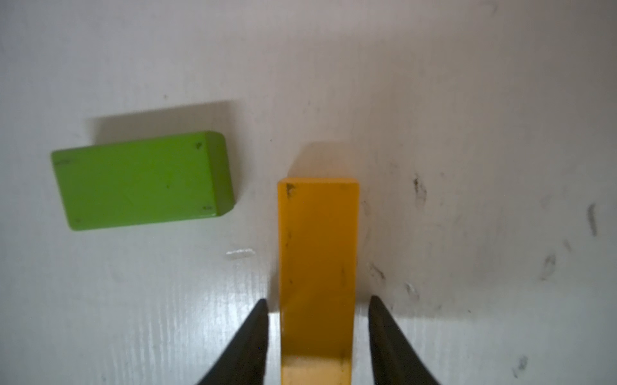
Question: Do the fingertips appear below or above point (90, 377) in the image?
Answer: above

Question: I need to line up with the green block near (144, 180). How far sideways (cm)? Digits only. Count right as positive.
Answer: -5.9

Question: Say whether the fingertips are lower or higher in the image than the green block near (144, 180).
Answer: lower

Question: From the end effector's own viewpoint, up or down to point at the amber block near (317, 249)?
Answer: up

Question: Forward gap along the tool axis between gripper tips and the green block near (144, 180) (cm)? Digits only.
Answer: 0.5

